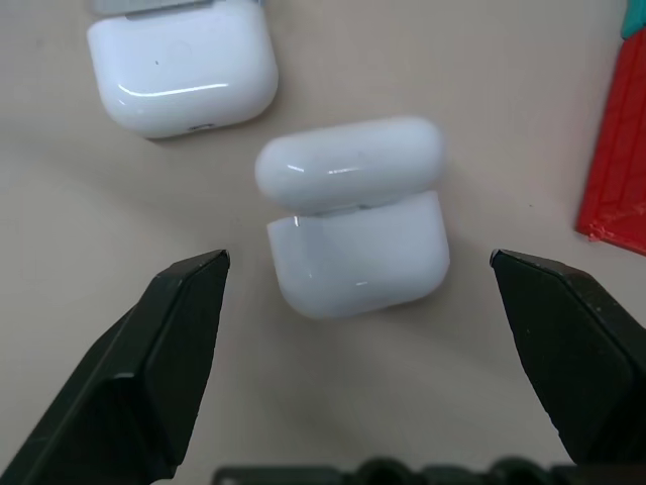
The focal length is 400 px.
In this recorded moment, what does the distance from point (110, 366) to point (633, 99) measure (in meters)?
0.162

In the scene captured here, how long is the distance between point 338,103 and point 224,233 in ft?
0.179

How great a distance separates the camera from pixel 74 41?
0.119 m

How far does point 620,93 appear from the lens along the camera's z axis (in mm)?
131

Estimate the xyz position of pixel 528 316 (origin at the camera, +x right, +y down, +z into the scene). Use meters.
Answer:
(0.044, 0.016, 0.084)

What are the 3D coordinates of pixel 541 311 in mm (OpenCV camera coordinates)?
(44, 14, 79)

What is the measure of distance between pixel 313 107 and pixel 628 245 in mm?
114

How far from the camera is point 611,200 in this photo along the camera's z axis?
0.121 metres

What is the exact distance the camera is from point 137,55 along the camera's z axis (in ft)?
0.336

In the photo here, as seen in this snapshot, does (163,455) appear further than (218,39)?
No

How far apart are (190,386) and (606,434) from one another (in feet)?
0.232

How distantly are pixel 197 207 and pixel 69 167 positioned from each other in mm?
39

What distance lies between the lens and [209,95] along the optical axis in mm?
105

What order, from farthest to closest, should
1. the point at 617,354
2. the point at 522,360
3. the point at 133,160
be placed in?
1. the point at 133,160
2. the point at 522,360
3. the point at 617,354

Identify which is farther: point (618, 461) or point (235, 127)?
point (235, 127)

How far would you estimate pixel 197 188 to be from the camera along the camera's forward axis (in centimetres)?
11.8

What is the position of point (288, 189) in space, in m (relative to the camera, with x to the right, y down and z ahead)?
(-0.008, -0.014, 0.099)

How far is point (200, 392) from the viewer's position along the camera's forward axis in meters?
0.078

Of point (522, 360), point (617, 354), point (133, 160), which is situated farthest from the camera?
point (133, 160)

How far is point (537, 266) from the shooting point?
8.2 centimetres

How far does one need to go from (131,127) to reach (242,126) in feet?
0.102

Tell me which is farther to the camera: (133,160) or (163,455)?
(133,160)

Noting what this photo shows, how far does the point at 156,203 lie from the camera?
11.6 centimetres
